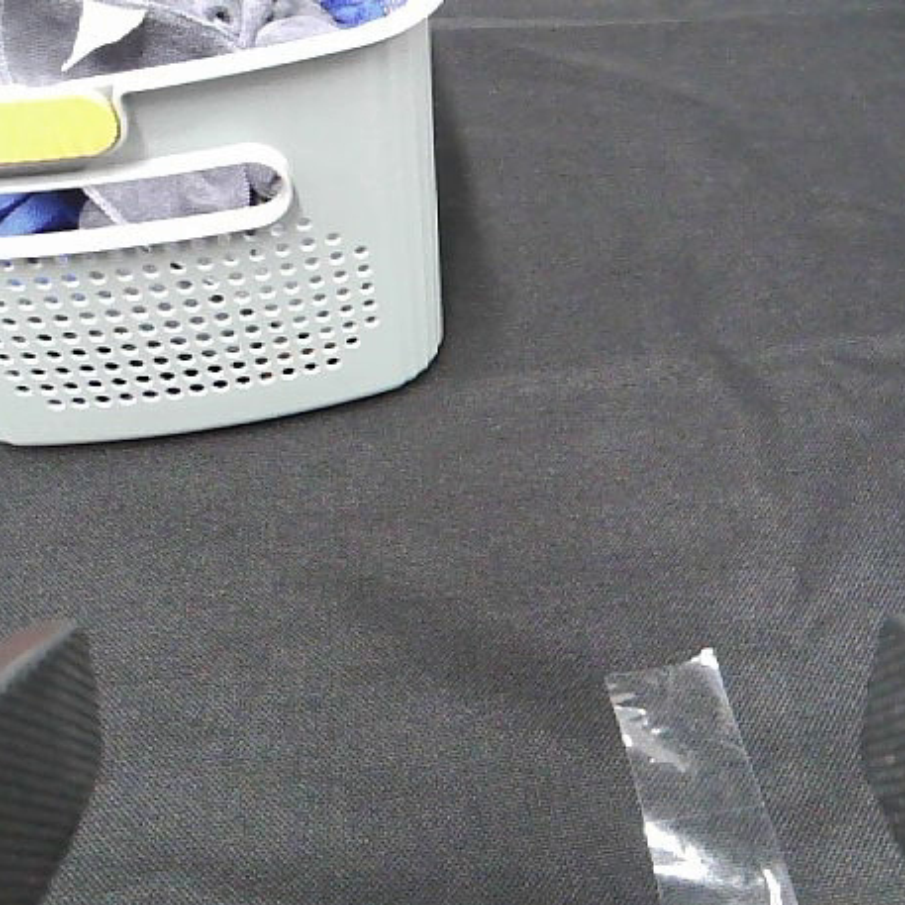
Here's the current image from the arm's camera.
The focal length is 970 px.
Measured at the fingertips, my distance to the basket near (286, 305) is 12.3 inches.
